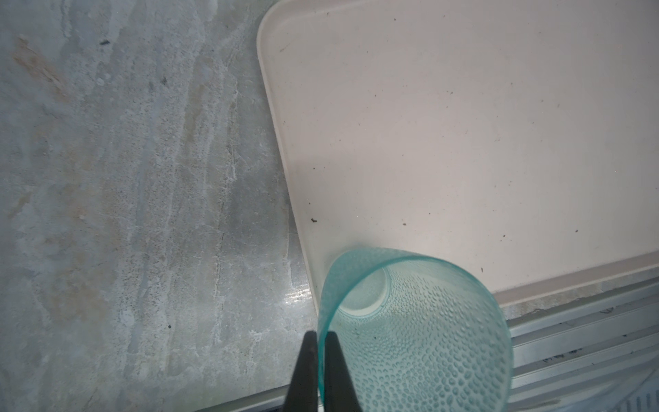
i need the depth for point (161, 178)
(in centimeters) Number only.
19.9
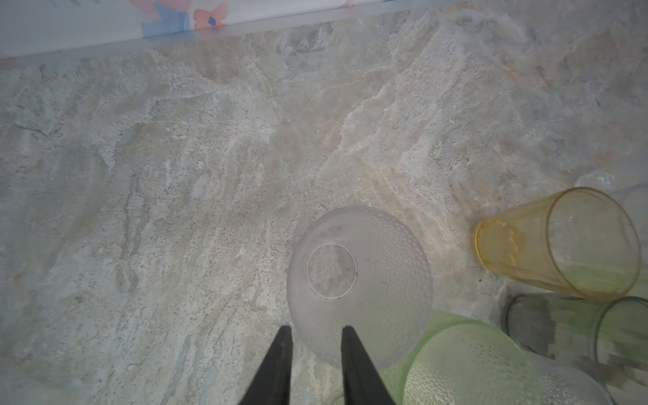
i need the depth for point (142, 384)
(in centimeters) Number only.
18.5
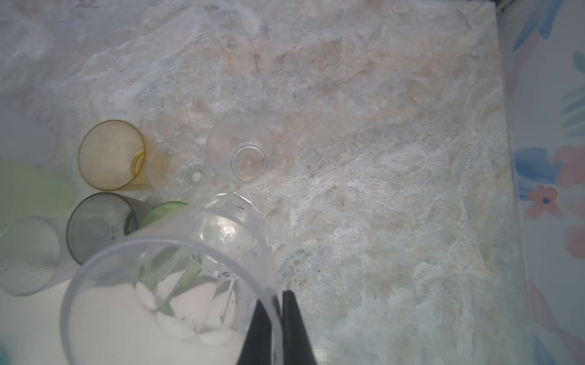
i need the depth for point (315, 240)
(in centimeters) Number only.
30.0
